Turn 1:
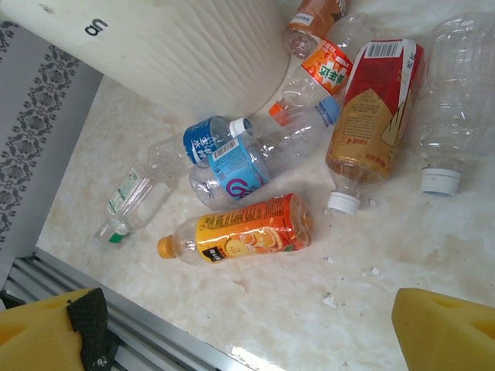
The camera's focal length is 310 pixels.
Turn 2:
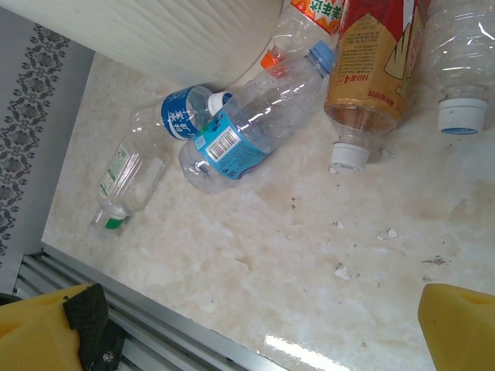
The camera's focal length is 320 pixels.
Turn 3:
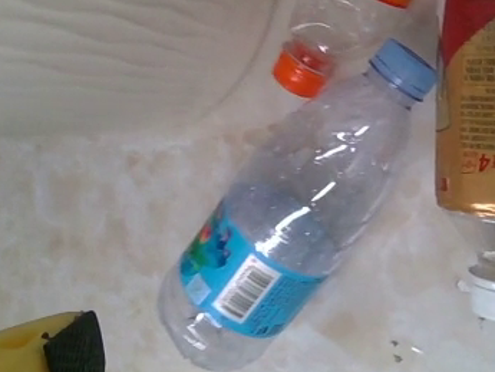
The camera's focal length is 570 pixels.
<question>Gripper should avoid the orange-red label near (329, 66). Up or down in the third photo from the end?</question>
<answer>down</answer>
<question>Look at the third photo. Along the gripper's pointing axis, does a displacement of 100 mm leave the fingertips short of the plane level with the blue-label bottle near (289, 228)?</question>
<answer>Yes.</answer>
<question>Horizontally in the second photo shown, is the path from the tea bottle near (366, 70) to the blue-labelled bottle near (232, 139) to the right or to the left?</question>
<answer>left</answer>
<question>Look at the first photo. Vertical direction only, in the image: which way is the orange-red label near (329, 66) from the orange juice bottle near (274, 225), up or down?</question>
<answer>up</answer>
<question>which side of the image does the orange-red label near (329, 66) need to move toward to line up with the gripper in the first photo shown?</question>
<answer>left</answer>
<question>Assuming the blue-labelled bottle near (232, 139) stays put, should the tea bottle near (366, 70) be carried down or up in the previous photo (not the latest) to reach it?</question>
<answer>down</answer>
